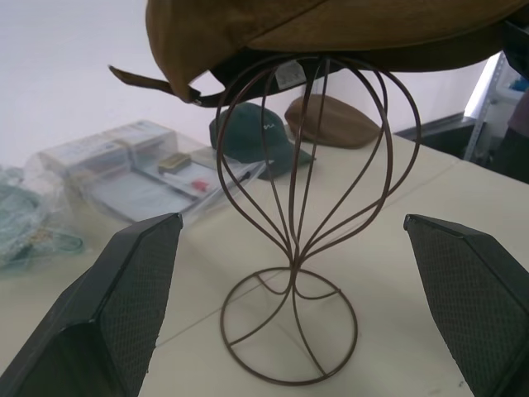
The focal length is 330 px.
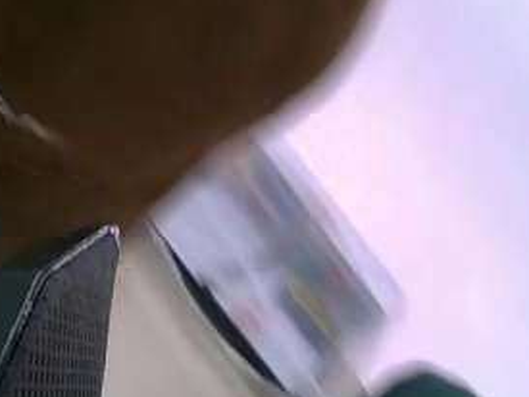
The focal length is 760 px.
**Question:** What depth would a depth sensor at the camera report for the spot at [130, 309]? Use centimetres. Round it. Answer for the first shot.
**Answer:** Approx. 7 cm.

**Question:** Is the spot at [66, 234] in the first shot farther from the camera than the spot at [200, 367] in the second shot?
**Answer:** No.

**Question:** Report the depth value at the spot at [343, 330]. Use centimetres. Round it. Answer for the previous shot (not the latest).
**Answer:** Approx. 36 cm.

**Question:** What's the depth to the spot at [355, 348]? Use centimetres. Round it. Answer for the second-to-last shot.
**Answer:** Approx. 34 cm.

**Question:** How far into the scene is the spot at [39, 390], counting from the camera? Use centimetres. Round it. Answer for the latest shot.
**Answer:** Approx. 7 cm.

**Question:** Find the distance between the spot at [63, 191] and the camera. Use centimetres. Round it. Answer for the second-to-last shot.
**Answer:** Approx. 51 cm.

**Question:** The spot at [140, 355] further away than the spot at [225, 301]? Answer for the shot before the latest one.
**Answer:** No.

